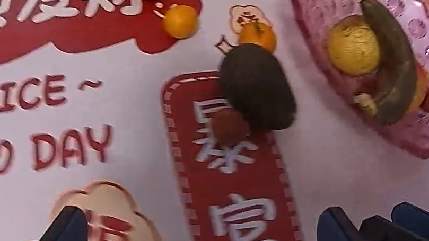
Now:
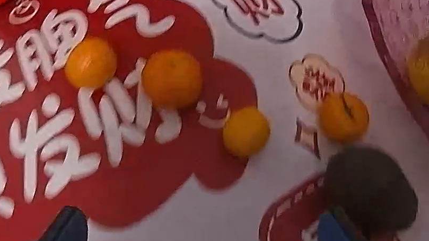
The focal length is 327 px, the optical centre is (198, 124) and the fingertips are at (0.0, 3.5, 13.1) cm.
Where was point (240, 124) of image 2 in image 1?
[177, 10]
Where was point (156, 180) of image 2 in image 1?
[108, 33]
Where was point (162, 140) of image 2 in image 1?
[124, 12]
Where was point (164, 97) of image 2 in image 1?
out of view
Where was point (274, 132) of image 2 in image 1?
[202, 33]
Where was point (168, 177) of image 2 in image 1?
[117, 34]
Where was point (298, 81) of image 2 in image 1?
[235, 15]
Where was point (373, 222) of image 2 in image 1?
[251, 110]
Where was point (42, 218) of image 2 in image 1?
[21, 34]
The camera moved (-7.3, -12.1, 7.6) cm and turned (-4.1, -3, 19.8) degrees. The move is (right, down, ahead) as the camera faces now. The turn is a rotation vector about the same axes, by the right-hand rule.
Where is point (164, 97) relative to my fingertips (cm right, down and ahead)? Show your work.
In image 1: out of view, so can't triangulate
Depth by eye ~ 23.0 cm
Right of the camera = (x - centre x) * depth / focal length = (164 - 198) * 23.0 / 327 = -2.4 cm
Down from the camera = (y - centre y) * depth / focal length = (97 - 124) * 23.0 / 327 = -1.9 cm
From the fingertips = (right, down, depth) - fingertips = (-2.4, -1.9, 23.0) - (0.0, 3.5, 13.1) = (-2.4, -5.4, 9.9) cm
Between the fingers? no
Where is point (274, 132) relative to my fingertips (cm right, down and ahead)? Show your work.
In image 1: (202, 33)
Lens distortion: small
Corrected for the turn = (202, 33) rotated by (4.1, 3, -19.8) degrees = (183, 9)
Disparity in y = 9 - 132 = -123 px
Pixels from centre = 9 - 124 = -115 px
Depth = (focal length * move down - pixels from centre * move ahead) / disparity = (327 * (-12.1) - (-115) * 7.6) / (-123) = (-3956.7 - (-874)) / (-123) = -3082.7 / (-123) = 25.1 cm
Right of the camera ~ 6.0 cm
Down from the camera ~ 0.7 cm
From the fingertips = (right, down, depth) - fingertips = (6.0, 0.7, 25.1) - (0.0, 3.5, 13.1) = (6.0, -2.8, 12.0) cm
Between the fingers? no
